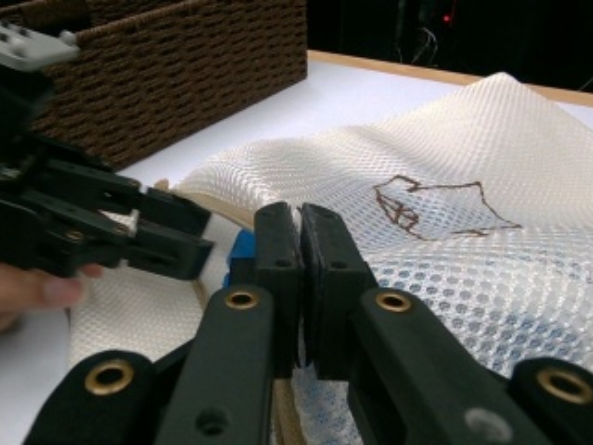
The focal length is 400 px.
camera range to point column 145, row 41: 0.34 m
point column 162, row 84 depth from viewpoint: 0.36 m
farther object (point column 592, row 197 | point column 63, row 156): Point column 592, row 197
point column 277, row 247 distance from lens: 0.09 m
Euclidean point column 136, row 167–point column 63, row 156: 0.16 m
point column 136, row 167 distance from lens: 0.37 m
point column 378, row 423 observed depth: 0.07 m
